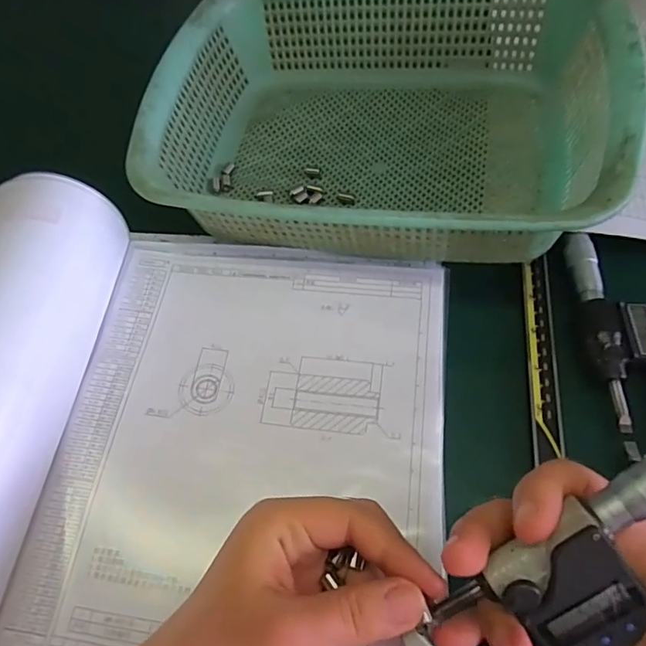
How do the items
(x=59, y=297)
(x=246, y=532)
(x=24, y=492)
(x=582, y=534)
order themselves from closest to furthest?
(x=582, y=534)
(x=246, y=532)
(x=24, y=492)
(x=59, y=297)

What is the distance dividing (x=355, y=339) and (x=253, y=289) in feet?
0.249

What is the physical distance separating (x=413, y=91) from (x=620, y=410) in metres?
0.287

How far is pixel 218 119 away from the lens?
40.6cm

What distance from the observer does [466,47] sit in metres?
0.396

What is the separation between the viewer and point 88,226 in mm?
306

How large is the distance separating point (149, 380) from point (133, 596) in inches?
4.64

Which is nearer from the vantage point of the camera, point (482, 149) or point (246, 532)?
point (246, 532)

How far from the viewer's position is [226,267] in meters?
0.345

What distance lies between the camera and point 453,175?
37.3 cm

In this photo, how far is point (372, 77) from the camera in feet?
1.405

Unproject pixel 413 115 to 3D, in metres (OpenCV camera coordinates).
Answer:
(0.071, -0.163, 0.411)

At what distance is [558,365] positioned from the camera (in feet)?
1.010

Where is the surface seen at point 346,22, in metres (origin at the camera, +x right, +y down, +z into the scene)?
(0.018, -0.233, 0.405)

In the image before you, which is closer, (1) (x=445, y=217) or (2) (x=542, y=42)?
(1) (x=445, y=217)

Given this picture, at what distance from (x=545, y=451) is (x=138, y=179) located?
285mm

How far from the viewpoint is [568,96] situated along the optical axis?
0.368 m

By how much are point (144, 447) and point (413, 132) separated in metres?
0.301

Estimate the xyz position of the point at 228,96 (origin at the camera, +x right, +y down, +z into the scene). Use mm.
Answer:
(-77, -183, 416)

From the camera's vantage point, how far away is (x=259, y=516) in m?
0.209

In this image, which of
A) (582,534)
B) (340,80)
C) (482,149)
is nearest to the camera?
(582,534)

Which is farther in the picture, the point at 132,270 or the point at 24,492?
the point at 132,270

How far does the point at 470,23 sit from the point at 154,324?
31.4 cm
